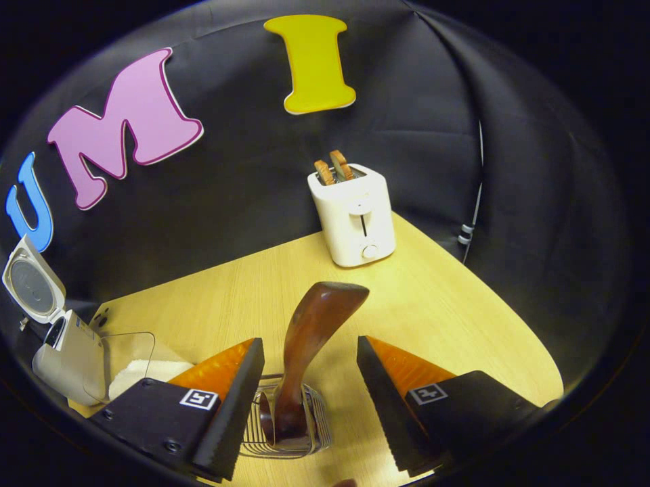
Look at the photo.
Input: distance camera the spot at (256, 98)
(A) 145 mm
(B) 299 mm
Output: (B) 299 mm
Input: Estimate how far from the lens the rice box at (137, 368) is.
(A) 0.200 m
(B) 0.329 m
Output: (A) 0.200 m
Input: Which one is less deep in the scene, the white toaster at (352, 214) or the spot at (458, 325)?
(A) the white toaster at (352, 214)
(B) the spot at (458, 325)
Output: (B) the spot at (458, 325)
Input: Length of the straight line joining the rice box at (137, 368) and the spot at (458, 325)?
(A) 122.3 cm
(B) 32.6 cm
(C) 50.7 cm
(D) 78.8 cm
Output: (C) 50.7 cm
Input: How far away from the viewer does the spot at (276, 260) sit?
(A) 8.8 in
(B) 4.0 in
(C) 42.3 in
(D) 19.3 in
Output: (D) 19.3 in
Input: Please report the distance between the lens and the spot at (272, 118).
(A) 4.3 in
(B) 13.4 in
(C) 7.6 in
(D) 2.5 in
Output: (B) 13.4 in
